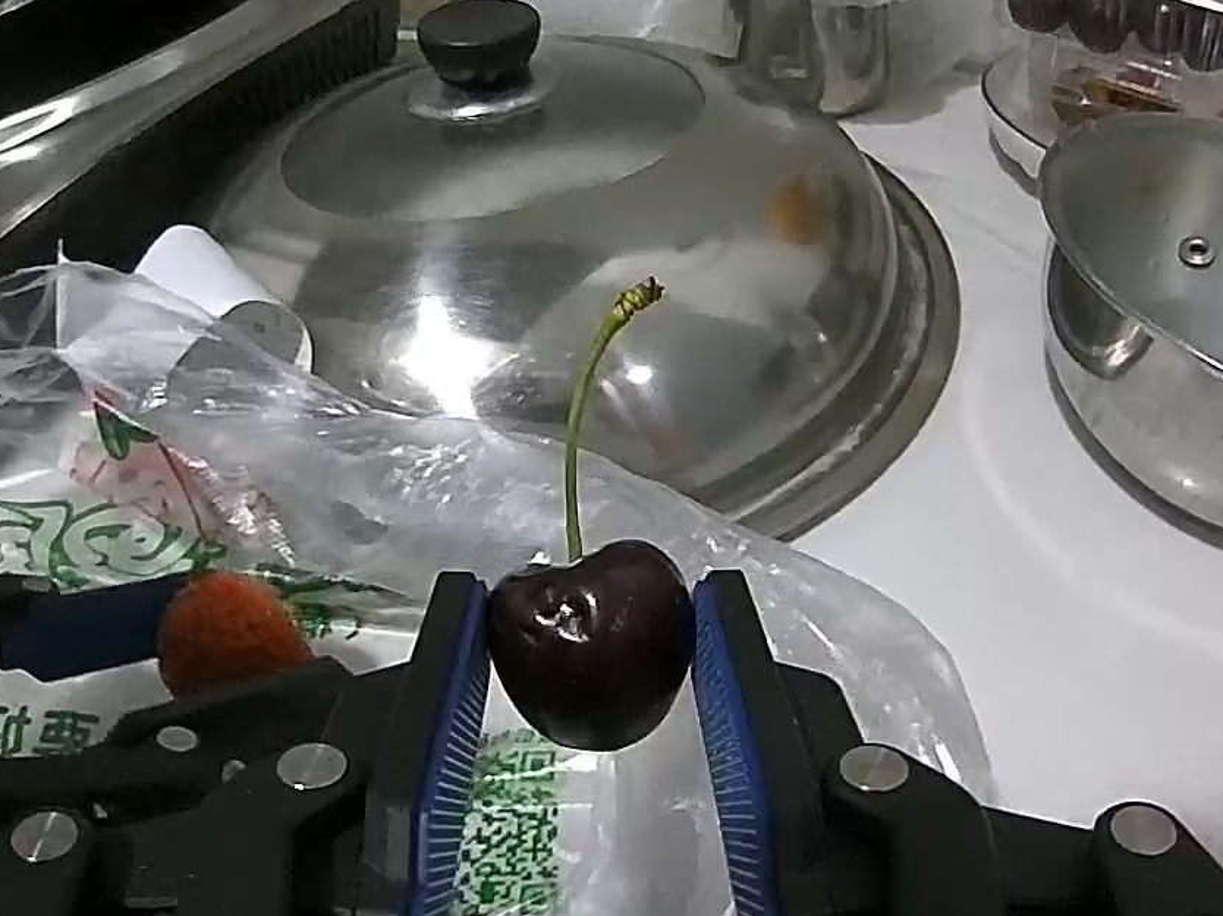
(1) When you look at this picture and think about how far things are from the camera, which would you say is nearer, the large steel domed lid or the dark cherry?
Solution: the dark cherry
(2) What's the grasp width for the dark cherry?
Solution: 28 millimeters
(3) What distance separates the stove from the camera?
Solution: 413 millimeters
(4) how far is it the stove seen at [71, 15] to the large steel domed lid seen at [600, 267]
Solution: 368 millimeters
